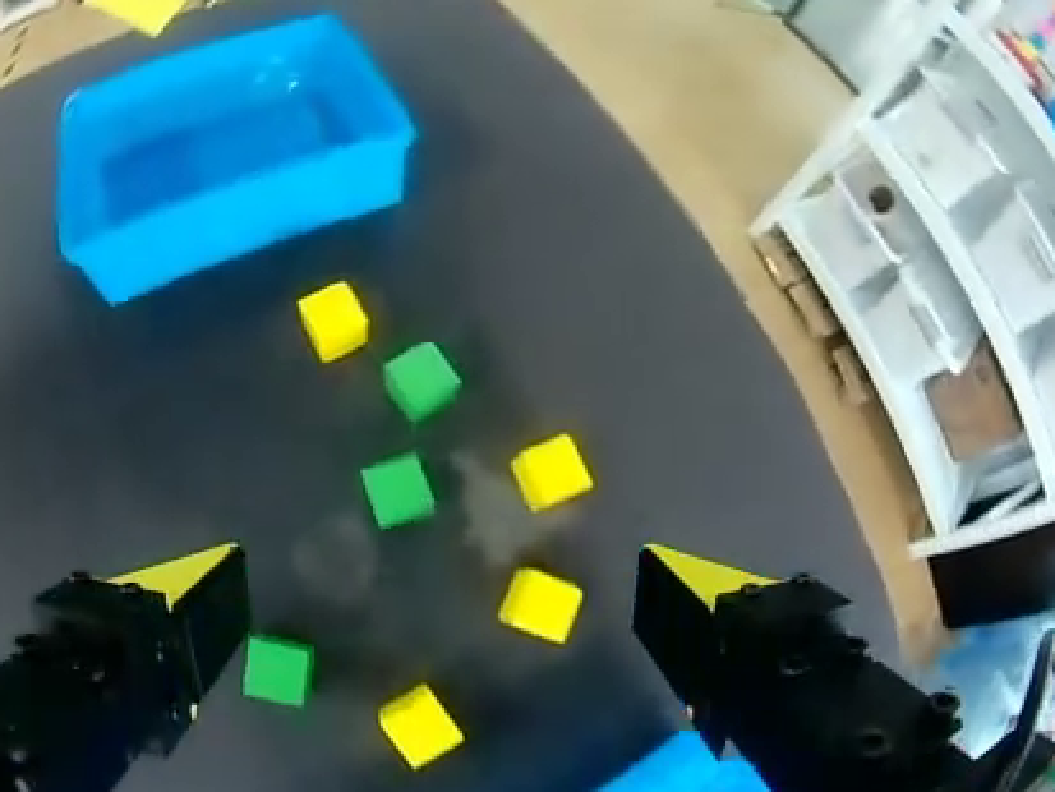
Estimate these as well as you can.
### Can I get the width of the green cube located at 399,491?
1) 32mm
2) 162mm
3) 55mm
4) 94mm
1)

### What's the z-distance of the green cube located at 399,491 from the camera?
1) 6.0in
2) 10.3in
2)

